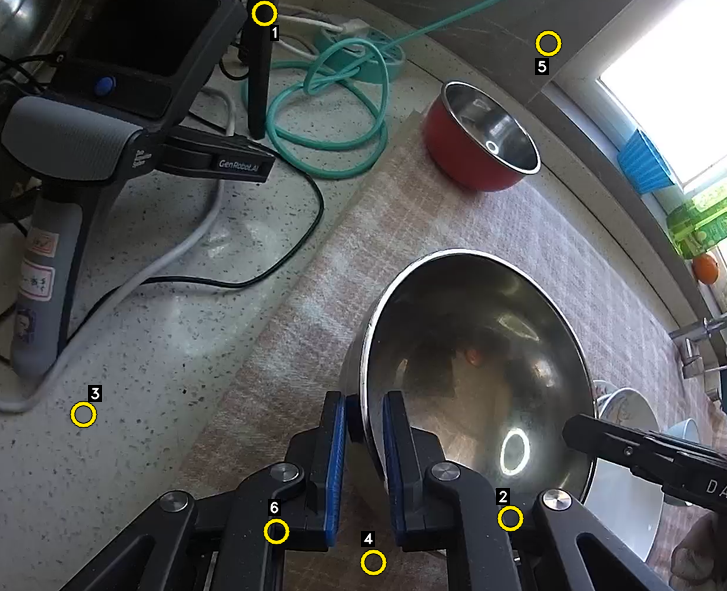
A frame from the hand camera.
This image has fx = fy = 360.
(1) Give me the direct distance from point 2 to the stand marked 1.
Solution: about 0.298 metres
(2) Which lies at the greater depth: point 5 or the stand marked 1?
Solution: point 5
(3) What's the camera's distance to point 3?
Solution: about 0.153 metres
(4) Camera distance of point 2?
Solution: about 0.066 metres
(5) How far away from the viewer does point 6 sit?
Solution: about 0.064 metres
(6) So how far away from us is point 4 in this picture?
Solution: about 0.166 metres
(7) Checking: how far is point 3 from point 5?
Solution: about 0.605 metres
